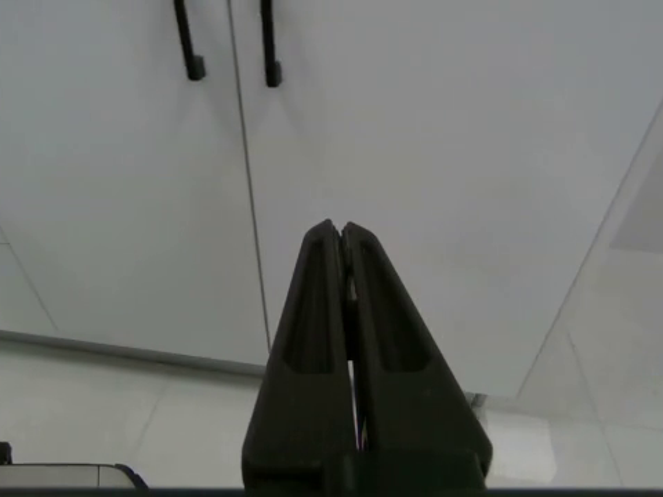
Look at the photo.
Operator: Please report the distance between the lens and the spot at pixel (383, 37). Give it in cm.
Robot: 38.5 cm
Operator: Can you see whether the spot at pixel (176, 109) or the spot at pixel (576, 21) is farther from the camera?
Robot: the spot at pixel (176, 109)
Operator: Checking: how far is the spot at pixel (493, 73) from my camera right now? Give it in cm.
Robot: 40.1 cm
